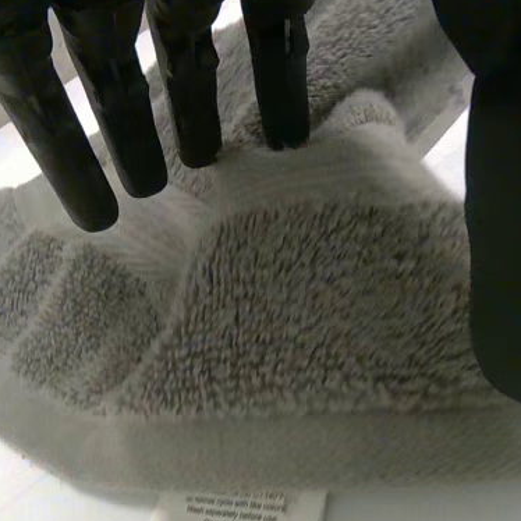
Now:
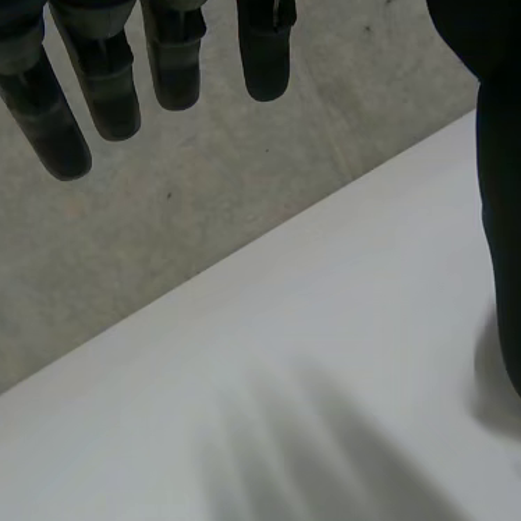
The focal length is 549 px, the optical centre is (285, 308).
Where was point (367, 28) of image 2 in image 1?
out of view
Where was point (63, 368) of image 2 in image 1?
out of view
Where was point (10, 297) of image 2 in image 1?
out of view
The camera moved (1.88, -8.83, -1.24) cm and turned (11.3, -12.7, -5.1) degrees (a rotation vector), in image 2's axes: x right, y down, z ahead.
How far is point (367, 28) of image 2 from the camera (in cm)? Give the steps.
In image 1: out of view, so can't triangulate
Estimated depth ~ 65.4 cm
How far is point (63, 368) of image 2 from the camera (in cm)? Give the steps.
In image 1: out of view, so can't triangulate
Estimated depth ~ 63.3 cm
